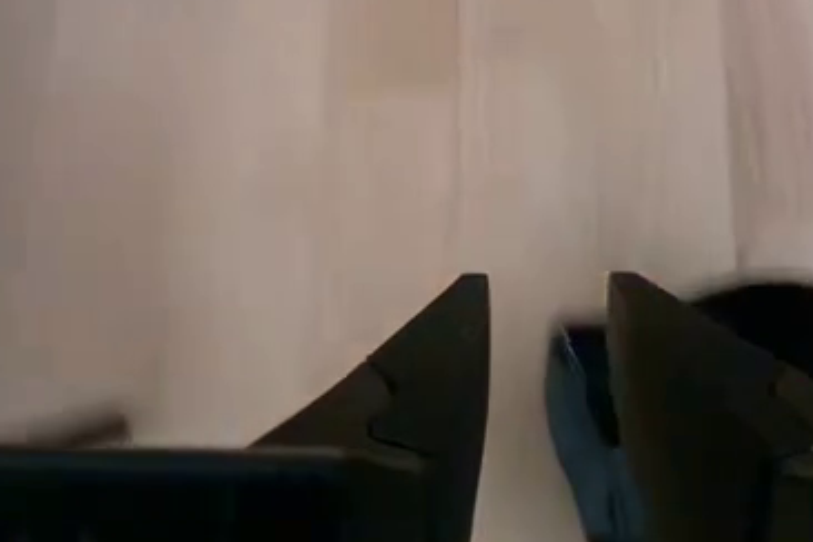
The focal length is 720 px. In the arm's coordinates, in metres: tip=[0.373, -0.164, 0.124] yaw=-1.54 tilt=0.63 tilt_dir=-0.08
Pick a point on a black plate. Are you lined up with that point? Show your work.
Black plate: pixel (783, 325)
Going straight down, the gripper lands at: (460, 346)
Gap right in the picture: about 0.105 m
Gap up in the picture: about 0.007 m
Picture right, in the arm's axes = (cos(yaw), sin(yaw)) = (cos(-1.54), sin(-1.54)) = (0.031, -1.000)
Picture up, in the arm's axes = (-sin(yaw), cos(yaw)) = (1.000, 0.031)
Move = gap right * picture right + gap up * picture up = 0.105 * (0.031, -1.000) + 0.007 * (1.000, 0.031) = (0.010, -0.105) m
New position = tip + move = (0.373, -0.164) + (0.010, -0.105) = (0.383, -0.269) m
Length of the move = sqrt(0.010^2 + (-0.105)^2) = 0.105 m
Lined up (within 0.02 m)? 0.105 >= 0.02, so no
